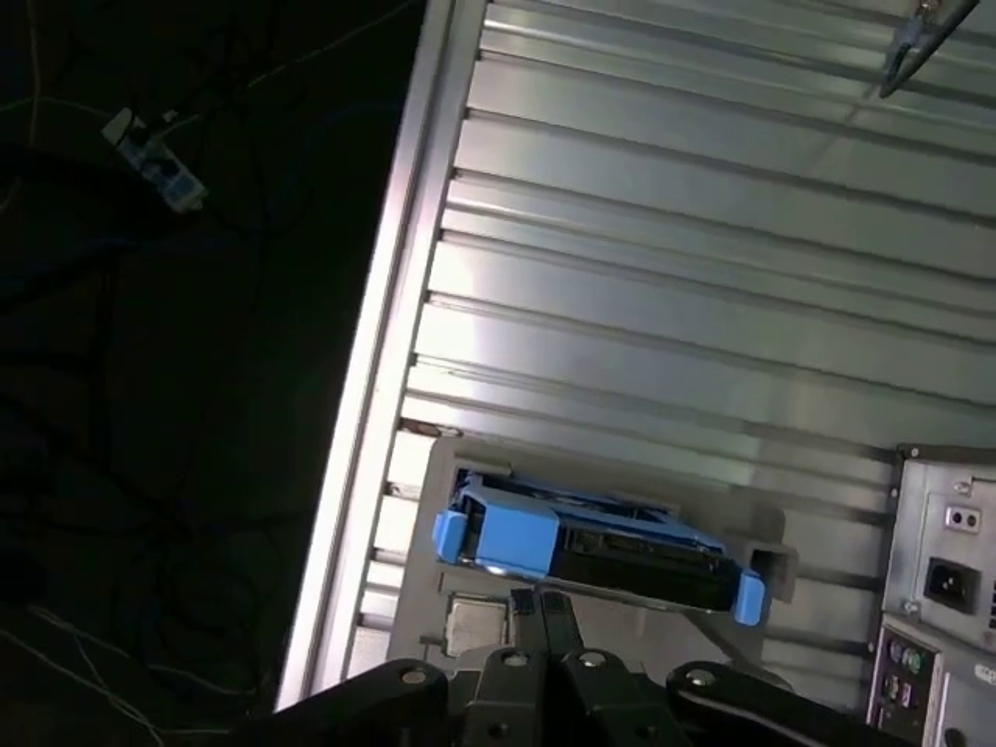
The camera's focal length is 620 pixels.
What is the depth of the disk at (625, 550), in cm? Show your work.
True size ≈ 11.3 cm
Edge pixels: (439, 512), (762, 579)
Size in the image = √((762 - 439)² + (579 - 512)²) = 330 px
Distance = focal length · true size / size in the image = 620 · 11.3 / 330 = 21.2 cm
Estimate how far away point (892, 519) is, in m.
0.375
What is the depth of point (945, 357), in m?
0.384
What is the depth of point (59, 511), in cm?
117.6
